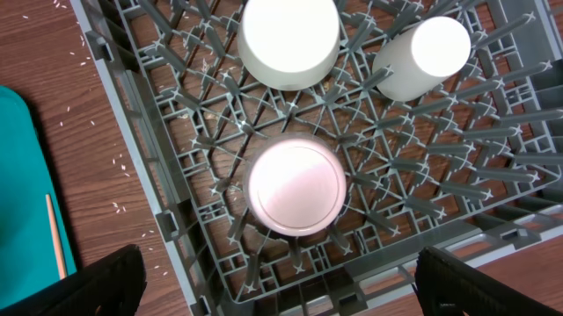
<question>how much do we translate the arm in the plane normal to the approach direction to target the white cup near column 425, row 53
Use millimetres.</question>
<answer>right: 133 / up: 49</answer>
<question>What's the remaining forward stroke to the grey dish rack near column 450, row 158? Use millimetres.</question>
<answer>268</answer>
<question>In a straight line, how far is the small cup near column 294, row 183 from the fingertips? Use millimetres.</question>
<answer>189</answer>
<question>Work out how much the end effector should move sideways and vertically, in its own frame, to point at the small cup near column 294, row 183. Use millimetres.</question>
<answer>right: 14 / down: 71</answer>
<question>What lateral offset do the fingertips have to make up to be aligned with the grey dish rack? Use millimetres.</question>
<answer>right: 223</answer>
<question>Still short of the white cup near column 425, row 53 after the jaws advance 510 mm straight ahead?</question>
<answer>no</answer>
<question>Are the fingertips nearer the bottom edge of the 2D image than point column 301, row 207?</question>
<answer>yes</answer>
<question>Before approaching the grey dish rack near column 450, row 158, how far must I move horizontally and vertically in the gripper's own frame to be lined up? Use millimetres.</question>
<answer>right: 223 / down: 85</answer>
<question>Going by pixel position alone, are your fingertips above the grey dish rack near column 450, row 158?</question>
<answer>no</answer>
